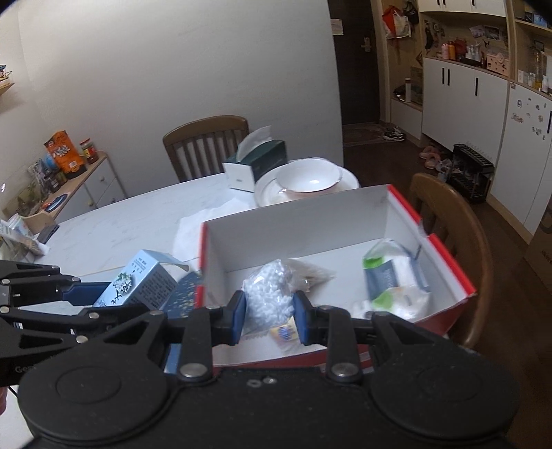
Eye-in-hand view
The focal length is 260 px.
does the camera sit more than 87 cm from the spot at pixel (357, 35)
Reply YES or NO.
YES

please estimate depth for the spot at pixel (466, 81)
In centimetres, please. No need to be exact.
It's roughly 125 cm from the lens.

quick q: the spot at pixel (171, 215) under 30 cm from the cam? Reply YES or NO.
NO

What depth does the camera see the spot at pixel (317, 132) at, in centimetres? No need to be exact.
The spot at pixel (317, 132) sits about 129 cm away.

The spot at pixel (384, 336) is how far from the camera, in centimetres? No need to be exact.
About 7 cm from the camera.

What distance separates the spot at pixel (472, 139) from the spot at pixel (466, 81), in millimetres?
Somewhere around 470 mm.

